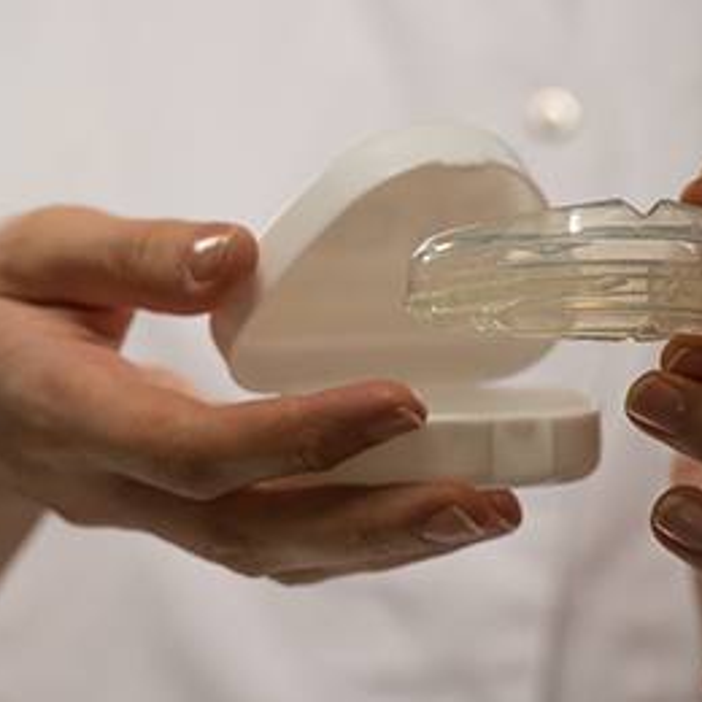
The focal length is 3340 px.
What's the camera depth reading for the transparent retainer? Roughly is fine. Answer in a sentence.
The camera sees the transparent retainer at a depth of 606 mm.
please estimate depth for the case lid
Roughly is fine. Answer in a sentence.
Along the camera's viewing axis, the case lid is 667 mm out.
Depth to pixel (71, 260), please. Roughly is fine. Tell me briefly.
Pixel (71, 260) lies at roughly 690 mm from the camera.
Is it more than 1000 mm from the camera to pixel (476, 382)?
No
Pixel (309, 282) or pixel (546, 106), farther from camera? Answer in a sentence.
Of pixel (309, 282) and pixel (546, 106), the more distant from the viewpoint is pixel (546, 106).
